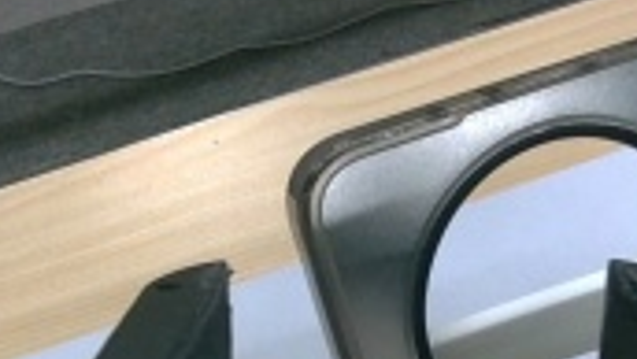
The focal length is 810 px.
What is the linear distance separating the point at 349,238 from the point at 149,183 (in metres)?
0.221

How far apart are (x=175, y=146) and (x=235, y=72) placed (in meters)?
1.083

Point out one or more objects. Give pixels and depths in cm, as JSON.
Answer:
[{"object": "grey case", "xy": [568, 212], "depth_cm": 25.8}]

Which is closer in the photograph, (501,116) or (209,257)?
(501,116)

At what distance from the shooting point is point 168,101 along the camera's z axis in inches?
53.83

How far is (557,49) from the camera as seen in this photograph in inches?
13.60

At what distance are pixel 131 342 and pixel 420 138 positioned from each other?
0.163 feet

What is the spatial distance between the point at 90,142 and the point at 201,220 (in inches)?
42.33

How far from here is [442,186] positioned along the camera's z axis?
0.370 feet

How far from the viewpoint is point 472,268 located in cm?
24.7

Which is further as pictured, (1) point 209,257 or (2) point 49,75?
(2) point 49,75

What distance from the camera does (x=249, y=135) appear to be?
0.332m

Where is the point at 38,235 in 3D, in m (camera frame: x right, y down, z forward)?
(-0.105, 0.022, 0.307)

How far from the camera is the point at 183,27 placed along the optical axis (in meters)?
1.493

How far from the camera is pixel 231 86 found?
1.378 metres

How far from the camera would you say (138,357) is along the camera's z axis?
0.078 metres

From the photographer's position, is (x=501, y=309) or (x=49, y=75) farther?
(x=49, y=75)

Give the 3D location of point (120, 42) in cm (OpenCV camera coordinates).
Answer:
(-35.2, -24.1, 148.5)
